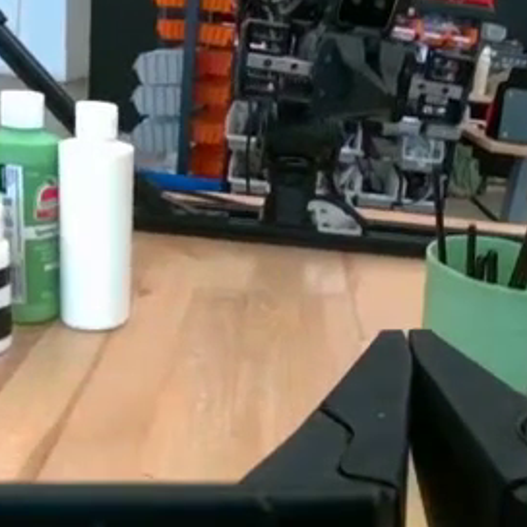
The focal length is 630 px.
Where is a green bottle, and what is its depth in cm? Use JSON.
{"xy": [22, 148], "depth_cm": 40.3}
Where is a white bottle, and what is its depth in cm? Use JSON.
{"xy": [95, 157], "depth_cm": 42.0}
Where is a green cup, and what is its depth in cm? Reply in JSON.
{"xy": [500, 322], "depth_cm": 32.2}
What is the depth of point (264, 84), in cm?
47.8
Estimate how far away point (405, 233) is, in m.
0.743
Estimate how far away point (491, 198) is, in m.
3.912
